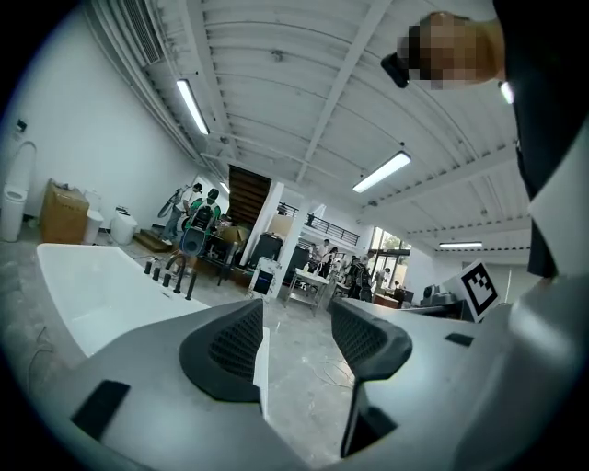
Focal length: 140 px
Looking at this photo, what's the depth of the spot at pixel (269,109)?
1.65 m.
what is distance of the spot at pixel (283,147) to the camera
2.46 m.
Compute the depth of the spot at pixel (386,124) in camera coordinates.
1.26 m.
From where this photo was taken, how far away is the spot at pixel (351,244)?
4.69 m.
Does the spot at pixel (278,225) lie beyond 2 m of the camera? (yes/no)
Yes.
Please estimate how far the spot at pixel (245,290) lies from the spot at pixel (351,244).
3.68 m.
